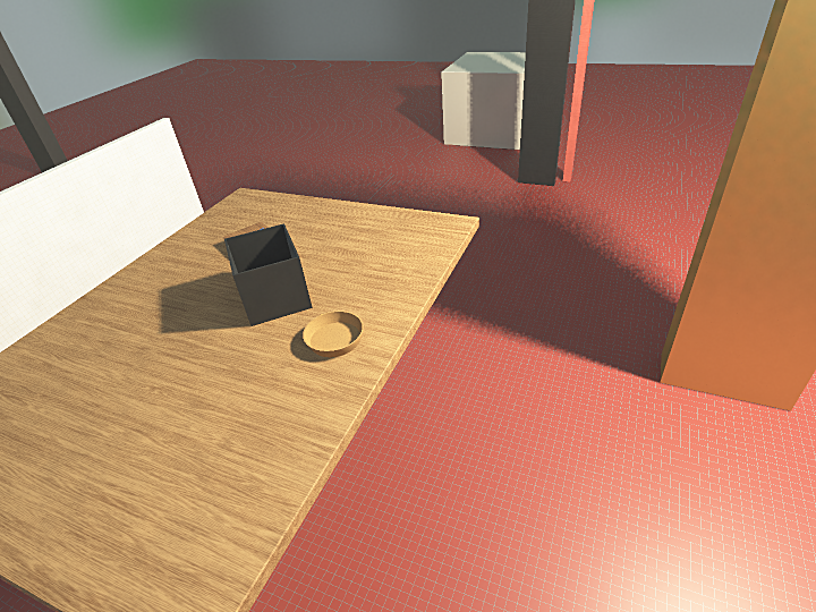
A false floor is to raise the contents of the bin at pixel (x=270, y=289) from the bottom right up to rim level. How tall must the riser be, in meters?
approx. 0.126 m
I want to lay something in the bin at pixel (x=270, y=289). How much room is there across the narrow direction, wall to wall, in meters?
approx. 0.124 m
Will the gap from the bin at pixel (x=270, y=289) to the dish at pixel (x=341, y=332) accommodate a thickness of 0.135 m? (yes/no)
no
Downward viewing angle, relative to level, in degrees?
approx. 38°
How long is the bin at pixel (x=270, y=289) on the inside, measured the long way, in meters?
approx. 0.151 m
